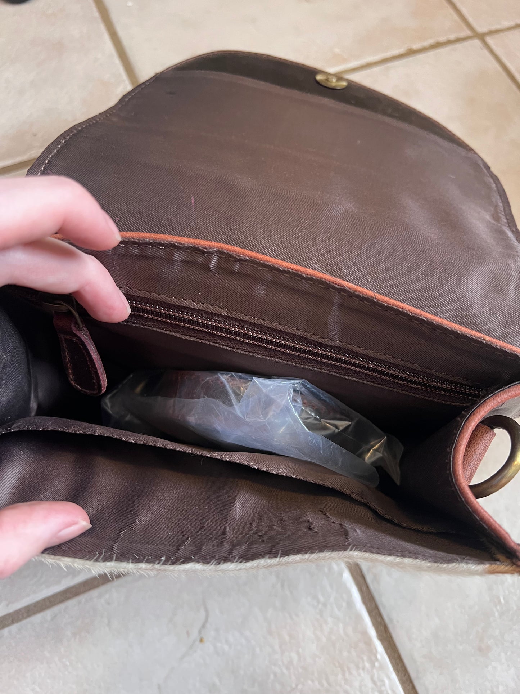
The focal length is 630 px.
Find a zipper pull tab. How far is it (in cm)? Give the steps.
Position in the image: (77, 348)
Endpoints: (56, 298), (96, 394)
Size in pixels = sqrt((96 - 56)^2 + (394 - 298)^2) = 104 px
True size ≈ 4.2 cm
Depth = focal length * true size / size in pixels = 630 * 4.2 / 104 = 25.4 cm
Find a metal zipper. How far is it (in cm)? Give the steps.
Position in the image: (298, 347)
Endpoints: (132, 305), (481, 394)
Size in pixels = sqrt((481 - 132)^2 + (394 - 305)^2) = 360 px
True size ≈ 14.4 cm
Depth = focal length * true size / size in pixels = 630 * 14.4 / 360 = 25.2 cm
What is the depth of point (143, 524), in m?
0.240
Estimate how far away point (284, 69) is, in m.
0.364
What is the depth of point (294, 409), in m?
0.272
